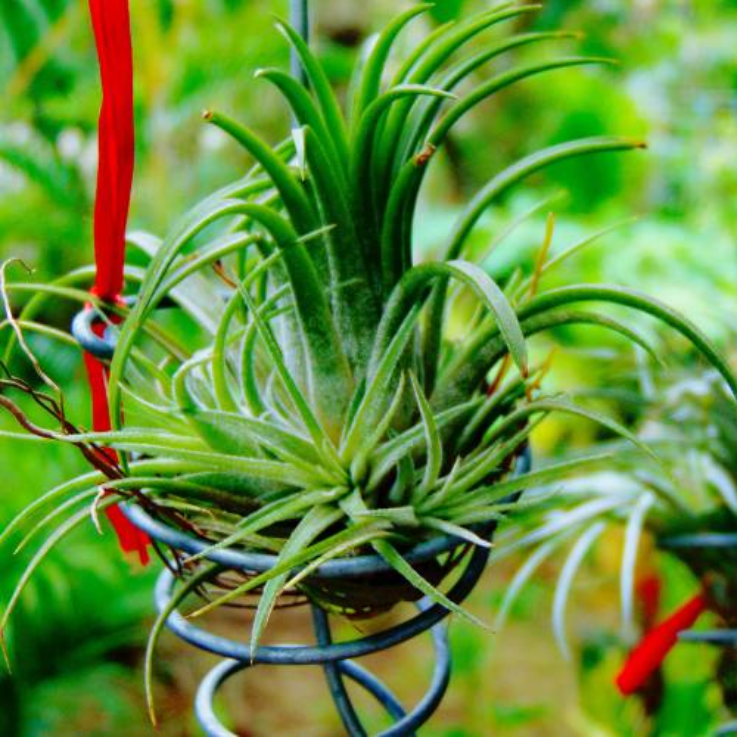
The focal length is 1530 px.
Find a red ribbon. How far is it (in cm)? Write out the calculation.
Pixel: (658, 646)
Endpoints: (619, 690), (702, 596)
Span in pixels = sqrt((702 - 619)**2 + (690 - 596)**2) = 125 px
Real span ~ 4.5 cm
Distance = focal length * real span / span in pixels = 1530 * 4.5 / 125 = 55.1 cm
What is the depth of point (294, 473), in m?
0.421
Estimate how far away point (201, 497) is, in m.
0.431
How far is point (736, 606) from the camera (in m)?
0.601
